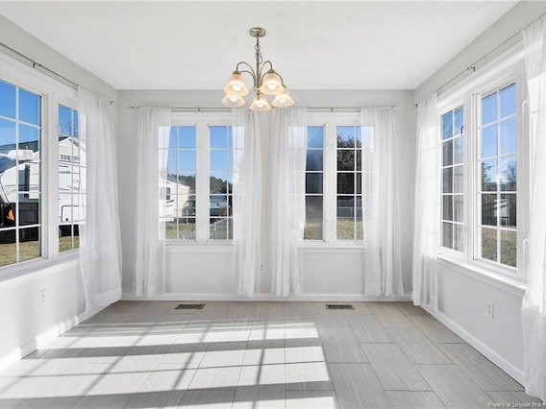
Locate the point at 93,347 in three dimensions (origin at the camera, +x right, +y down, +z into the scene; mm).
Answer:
(-1598, 1276, 3138)

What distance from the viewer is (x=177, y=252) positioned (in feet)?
15.1

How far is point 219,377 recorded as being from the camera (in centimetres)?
257

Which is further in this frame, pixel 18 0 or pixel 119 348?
pixel 119 348

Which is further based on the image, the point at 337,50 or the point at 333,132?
the point at 333,132

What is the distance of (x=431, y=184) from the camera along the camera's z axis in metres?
3.83

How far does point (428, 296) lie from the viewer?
3.96m

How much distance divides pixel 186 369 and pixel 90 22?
2859 millimetres

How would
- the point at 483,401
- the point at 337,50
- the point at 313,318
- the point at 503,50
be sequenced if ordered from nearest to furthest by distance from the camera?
the point at 483,401, the point at 503,50, the point at 337,50, the point at 313,318

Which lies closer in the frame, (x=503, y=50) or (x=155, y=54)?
(x=503, y=50)

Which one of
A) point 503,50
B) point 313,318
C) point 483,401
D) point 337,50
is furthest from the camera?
point 313,318

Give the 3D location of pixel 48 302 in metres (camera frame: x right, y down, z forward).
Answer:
(-2.10, 0.93, 3.31)

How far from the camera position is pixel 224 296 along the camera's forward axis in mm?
4534

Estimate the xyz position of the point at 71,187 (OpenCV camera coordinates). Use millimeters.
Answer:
(-2148, -180, 3761)

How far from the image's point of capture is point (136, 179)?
459 cm

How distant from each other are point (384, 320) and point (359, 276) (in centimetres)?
80

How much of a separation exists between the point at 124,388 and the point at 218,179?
107 inches

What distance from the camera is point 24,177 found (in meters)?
3.15

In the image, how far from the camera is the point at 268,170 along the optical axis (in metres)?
4.48

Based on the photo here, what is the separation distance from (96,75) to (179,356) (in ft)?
10.7

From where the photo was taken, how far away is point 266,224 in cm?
452

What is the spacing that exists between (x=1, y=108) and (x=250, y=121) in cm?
248

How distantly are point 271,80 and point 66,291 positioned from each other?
2.97 m
